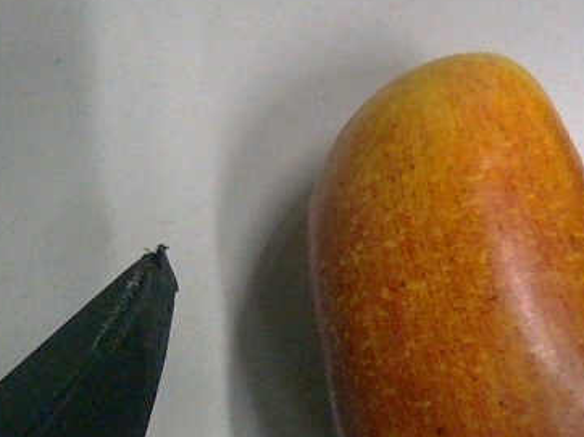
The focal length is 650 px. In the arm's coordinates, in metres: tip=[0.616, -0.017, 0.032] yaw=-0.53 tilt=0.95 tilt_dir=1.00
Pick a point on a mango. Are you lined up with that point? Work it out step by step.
Mango: at (500, 295)
Where the gripper would land, going straight down: (436, 277)
Gap right in the picture ≈ 0.007 m
Gap up in the picture ≈ -0.005 m
Picture right, in the arm's axes = (cos(yaw), sin(yaw)) = (cos(-0.53), sin(-0.53)) = (0.863, -0.506)
Picture up, in the arm's axes = (-sin(yaw), cos(yaw)) = (0.506, 0.863)
Move = gap right · picture right + gap up · picture up = 0.007 · (0.863, -0.506) + (-0.005) · (0.506, 0.863) = (0.004, -0.008) m
Target = tip + move = (0.616, -0.017) + (0.004, -0.008) = (0.620, -0.025) m
Length of the move = √(0.004² + (-0.008)²) = 0.009 m
Lined up (within 0.02 m)? 0.009 < 0.02, so yes
